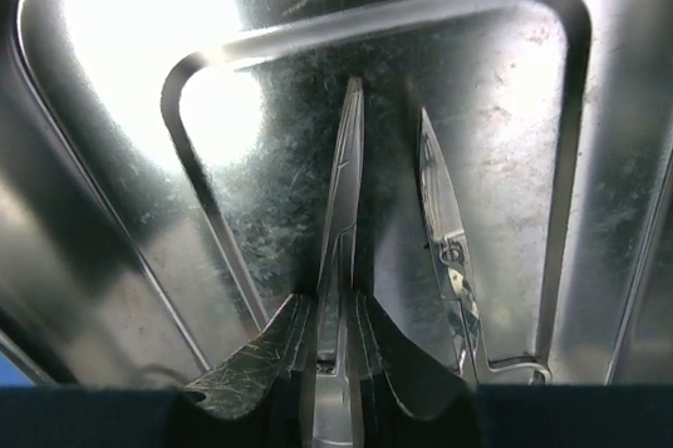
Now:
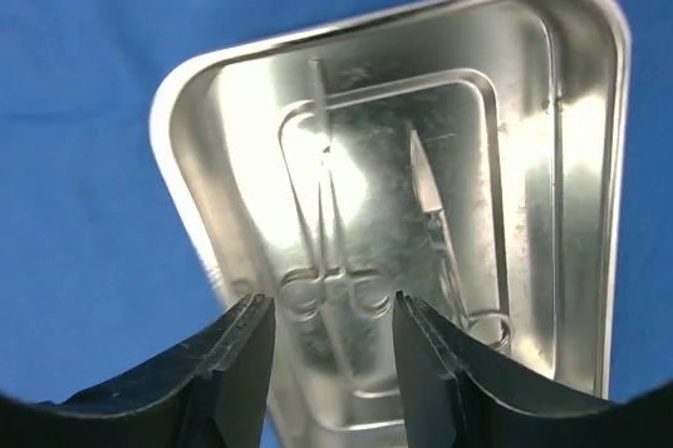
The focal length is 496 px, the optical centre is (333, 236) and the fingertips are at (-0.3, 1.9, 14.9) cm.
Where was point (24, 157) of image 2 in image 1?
out of view
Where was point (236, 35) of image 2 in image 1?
out of view
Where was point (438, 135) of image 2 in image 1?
[471, 110]
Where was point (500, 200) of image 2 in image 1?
[565, 219]
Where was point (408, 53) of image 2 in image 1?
out of view
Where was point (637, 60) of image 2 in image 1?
out of view
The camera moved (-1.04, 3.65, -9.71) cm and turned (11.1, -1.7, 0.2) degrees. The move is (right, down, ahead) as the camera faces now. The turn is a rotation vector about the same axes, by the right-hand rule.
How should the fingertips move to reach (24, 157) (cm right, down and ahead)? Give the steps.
In image 1: out of view, so can't triangulate
Depth ~ 21.5 cm
Right of the camera ~ -13.6 cm
Down from the camera ~ -3.5 cm
From the fingertips = (right, down, depth) - fingertips = (-13.6, -3.5, 21.5) - (-0.3, 1.9, 14.9) = (-13.3, -5.4, 6.6) cm
Between the fingers? no
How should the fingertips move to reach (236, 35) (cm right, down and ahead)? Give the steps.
In image 1: out of view, so can't triangulate
Depth ~ 19.2 cm
Right of the camera = (x - centre x) * depth / focal length = (236 - 333) * 19.2 / 496 = -3.8 cm
Down from the camera = (y - centre y) * depth / focal length = (35 - 236) * 19.2 / 496 = -7.8 cm
From the fingertips = (right, down, depth) - fingertips = (-3.8, -7.8, 19.2) - (-0.3, 1.9, 14.9) = (-3.5, -9.7, 4.3) cm
Between the fingers? no
